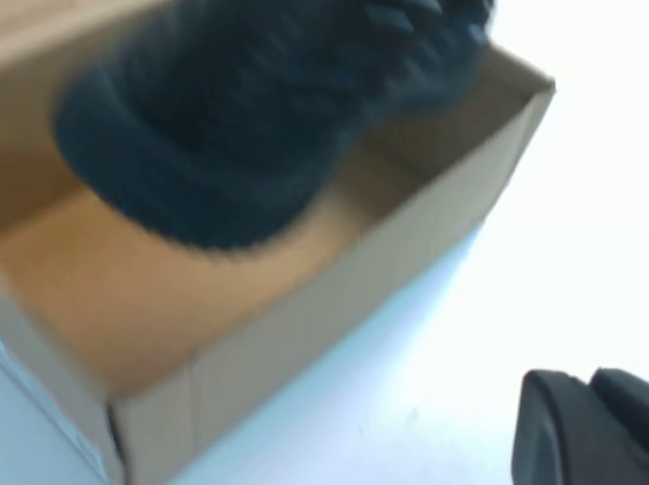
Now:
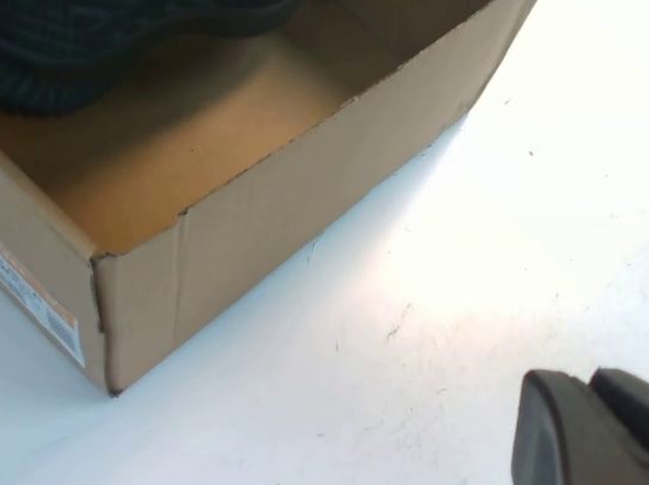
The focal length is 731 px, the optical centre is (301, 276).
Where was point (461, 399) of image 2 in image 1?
[481, 476]
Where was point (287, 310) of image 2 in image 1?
[303, 400]
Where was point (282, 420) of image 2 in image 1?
out of view
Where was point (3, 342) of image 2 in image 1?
[34, 455]
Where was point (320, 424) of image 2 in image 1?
out of view
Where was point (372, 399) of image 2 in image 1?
[394, 483]
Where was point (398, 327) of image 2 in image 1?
[413, 407]
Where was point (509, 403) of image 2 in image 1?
hidden
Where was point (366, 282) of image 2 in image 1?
[379, 365]
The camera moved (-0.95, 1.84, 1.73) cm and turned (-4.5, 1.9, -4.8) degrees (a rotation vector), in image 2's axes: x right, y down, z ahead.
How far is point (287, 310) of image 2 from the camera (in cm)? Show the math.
Match in image 1: (303, 400)
Lens distortion: small
Without the rotation = (303, 400) rotated by (4.5, -1.9, 4.8) degrees = (271, 340)
Disparity in y = 340 − 310 = 30 px
Pixels from centre = 340 − 276 = 64 px
Depth = (focal length × move down − pixels from centre × move ahead) / disparity = (731 × 1.84 − 64 × 1.73) / 30 = (1345.04 − 110.72) / 30 = 1234.32 / 30 = 41.1 cm
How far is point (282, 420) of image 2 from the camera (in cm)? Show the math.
Match in image 1: out of view, so can't triangulate
Depth by eye ≈ 37.6 cm
